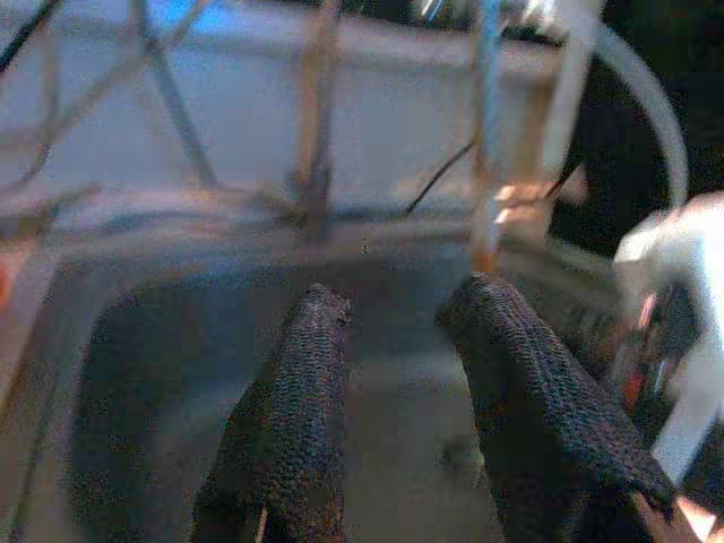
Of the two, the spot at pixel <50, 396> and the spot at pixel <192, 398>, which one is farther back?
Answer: The spot at pixel <192, 398>.
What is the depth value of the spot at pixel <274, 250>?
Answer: 48.1 centimeters.
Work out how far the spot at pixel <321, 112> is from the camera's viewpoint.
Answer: 47.6 centimeters.
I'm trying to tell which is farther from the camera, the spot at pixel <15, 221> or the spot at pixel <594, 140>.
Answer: The spot at pixel <594, 140>.
